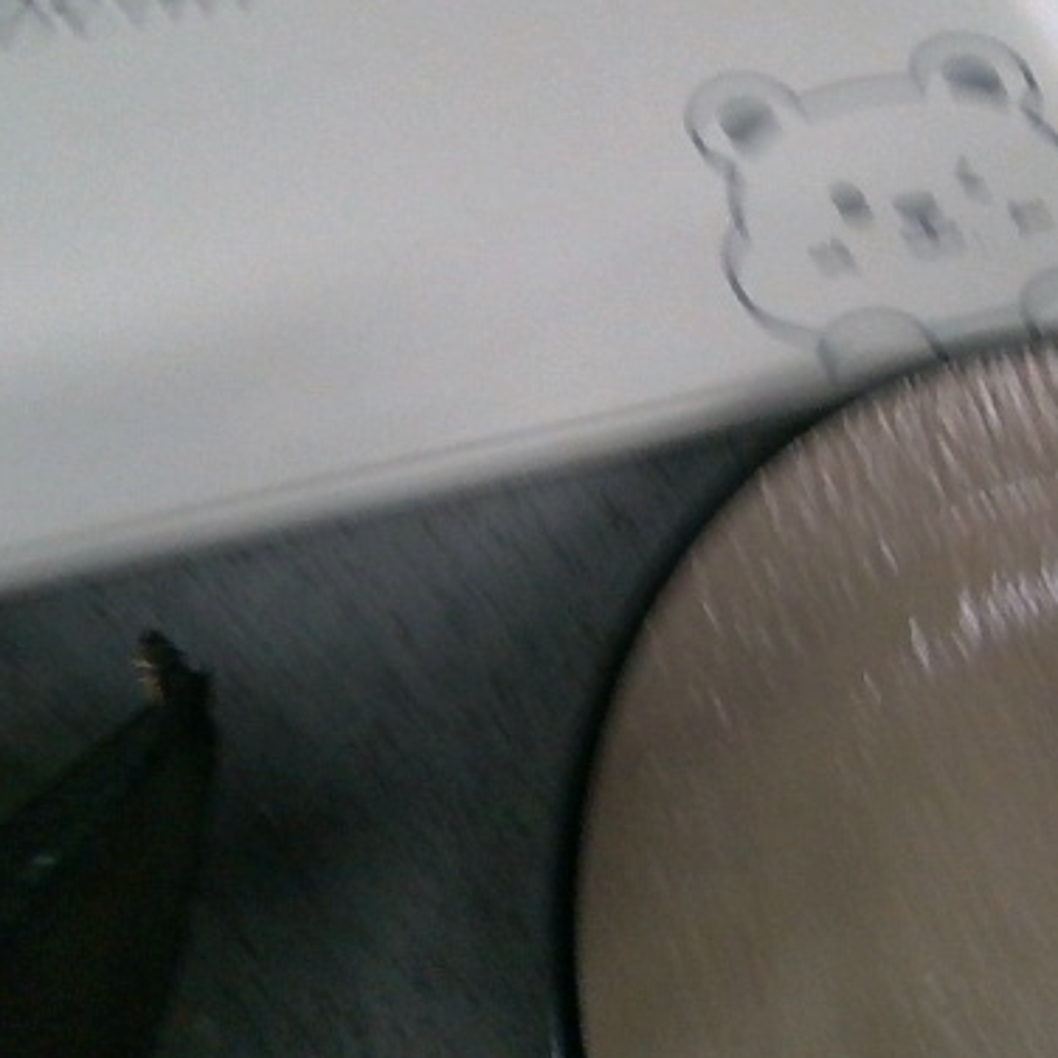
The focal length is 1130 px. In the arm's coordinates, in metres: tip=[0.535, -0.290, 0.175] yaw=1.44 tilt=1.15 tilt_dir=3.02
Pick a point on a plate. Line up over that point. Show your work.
Plate: at (868, 859)
Where the gripper would land: (608, 943)
Offset right in the picture ≈ 0.046 m
Offset up in the picture ≈ 0.019 m
Picture right, in the arm's axes = (cos(yaw), sin(yaw)) = (cos(1.44), sin(1.44)) = (0.130, 0.991)
Picture up, in the arm's axes = (-sin(yaw), cos(yaw)) = (-0.991, 0.130)
Move = offset right × picture right + offset up × picture up = 0.046 × (0.130, 0.991) + 0.019 × (-0.991, 0.130) = (-0.013, 0.048) m
Goal = tip + move = (0.535, -0.290) + (-0.013, 0.048) = (0.522, -0.242) m
Distance to move = √((-0.013)² + 0.048²) = 0.050 m
Already lined up (within 0.02 m)? 0.050 ≥ 0.02, so no
